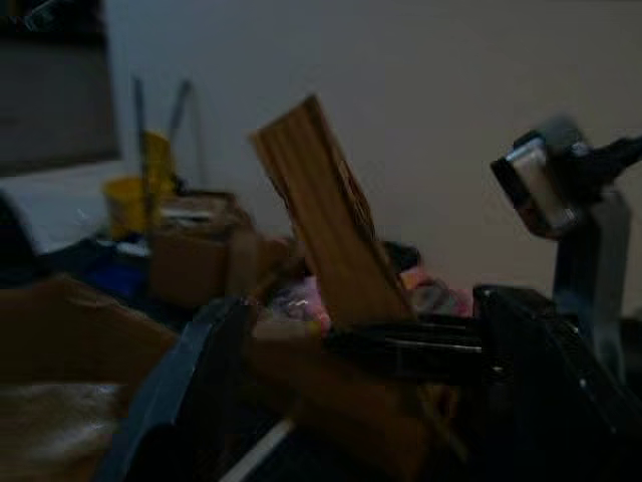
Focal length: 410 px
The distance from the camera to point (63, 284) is fifty-two centimetres.
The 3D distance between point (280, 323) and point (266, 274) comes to thirty-four centimetres.
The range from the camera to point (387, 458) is eighty-four centimetres.
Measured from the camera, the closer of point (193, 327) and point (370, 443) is point (193, 327).
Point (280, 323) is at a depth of eighty-two centimetres.
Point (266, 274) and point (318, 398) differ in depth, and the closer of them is point (318, 398).
